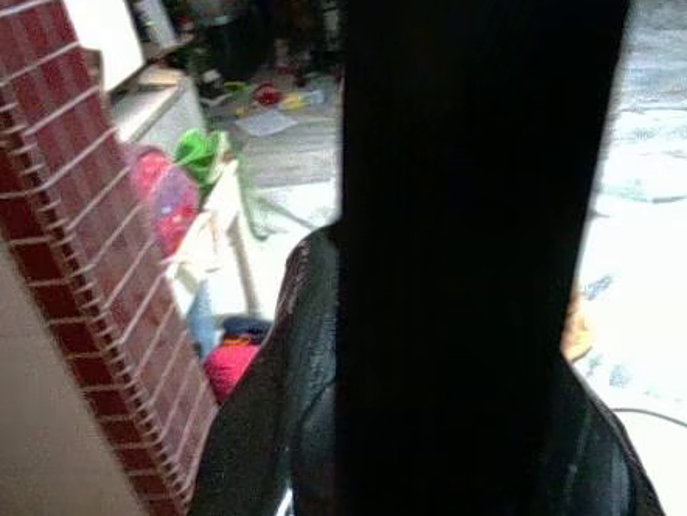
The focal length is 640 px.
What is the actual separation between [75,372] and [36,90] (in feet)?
1.00

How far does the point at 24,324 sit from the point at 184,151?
0.66m

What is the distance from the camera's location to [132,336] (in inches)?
28.48

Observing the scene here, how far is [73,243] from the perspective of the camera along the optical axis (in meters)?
0.62

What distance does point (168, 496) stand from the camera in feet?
2.69

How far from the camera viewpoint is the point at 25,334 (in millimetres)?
685

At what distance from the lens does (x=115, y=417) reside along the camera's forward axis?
0.74 meters

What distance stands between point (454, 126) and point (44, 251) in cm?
62.7

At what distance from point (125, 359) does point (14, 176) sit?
233 mm

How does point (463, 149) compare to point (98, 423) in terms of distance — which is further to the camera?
point (98, 423)

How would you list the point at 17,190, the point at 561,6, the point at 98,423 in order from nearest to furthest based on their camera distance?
the point at 561,6 < the point at 17,190 < the point at 98,423

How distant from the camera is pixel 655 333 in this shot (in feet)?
3.92

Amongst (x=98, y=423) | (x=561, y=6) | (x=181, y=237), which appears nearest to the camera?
(x=561, y=6)

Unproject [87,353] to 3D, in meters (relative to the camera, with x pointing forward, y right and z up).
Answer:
(0.685, -0.273, -0.102)

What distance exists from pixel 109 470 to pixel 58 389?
0.468ft

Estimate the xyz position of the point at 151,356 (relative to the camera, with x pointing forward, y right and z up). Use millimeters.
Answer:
(762, -228, -117)

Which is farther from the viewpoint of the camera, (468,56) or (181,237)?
(181,237)

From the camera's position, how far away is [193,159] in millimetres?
1170

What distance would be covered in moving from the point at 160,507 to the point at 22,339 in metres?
0.30

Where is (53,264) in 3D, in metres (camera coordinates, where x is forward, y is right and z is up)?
(0.619, -0.280, -0.007)

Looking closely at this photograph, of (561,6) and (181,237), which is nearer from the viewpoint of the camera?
(561,6)

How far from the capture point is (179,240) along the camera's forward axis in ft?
3.29

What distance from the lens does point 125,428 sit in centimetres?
75.0
